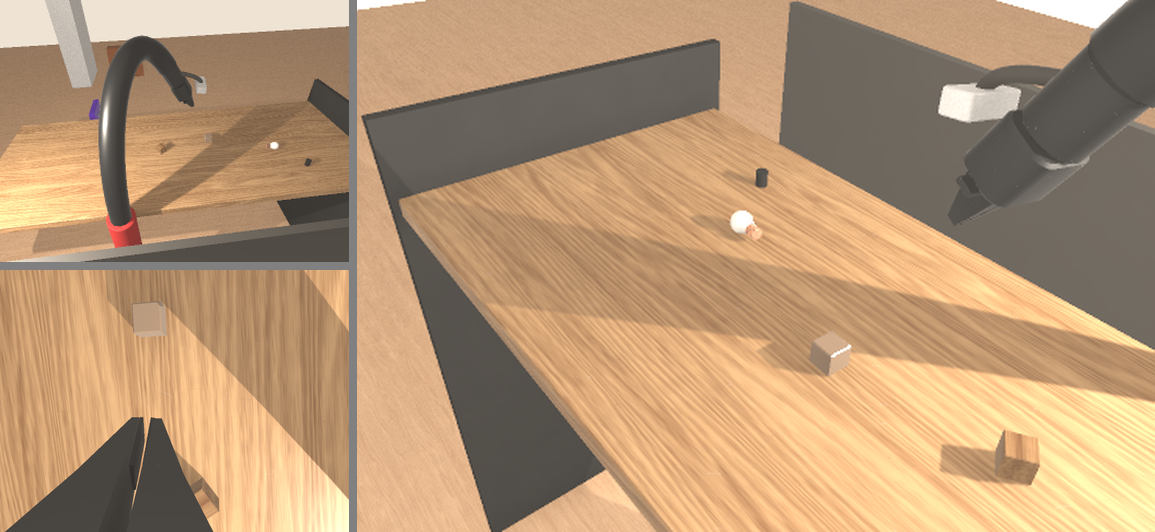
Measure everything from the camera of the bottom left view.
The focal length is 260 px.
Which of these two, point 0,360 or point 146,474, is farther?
point 0,360

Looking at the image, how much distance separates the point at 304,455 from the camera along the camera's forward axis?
0.279 meters

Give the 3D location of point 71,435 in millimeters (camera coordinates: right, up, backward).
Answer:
(-129, -43, -322)

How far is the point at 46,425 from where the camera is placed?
32.6cm

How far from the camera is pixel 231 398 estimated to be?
286 mm

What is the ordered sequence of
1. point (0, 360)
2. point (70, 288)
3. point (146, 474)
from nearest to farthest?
1. point (146, 474)
2. point (70, 288)
3. point (0, 360)

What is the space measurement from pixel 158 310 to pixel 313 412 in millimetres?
196

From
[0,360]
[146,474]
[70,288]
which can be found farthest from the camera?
[0,360]

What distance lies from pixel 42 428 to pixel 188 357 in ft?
0.678

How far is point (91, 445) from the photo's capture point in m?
0.319

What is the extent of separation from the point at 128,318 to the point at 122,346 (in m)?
0.032

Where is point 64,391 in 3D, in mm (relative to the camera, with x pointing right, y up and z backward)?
(-136, 12, -317)

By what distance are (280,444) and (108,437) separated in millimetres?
202

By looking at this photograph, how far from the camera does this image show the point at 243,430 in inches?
11.31

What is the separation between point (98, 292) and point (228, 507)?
29.2 centimetres

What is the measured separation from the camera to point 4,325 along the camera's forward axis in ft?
1.049

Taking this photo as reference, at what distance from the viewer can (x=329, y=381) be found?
0.877 ft

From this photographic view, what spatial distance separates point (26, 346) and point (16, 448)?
0.132 metres

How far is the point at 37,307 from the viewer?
0.310 meters

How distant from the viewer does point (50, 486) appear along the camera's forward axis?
1.100ft

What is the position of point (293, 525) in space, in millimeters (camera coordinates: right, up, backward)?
(137, -144, -290)

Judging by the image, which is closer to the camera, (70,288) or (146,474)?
(146,474)
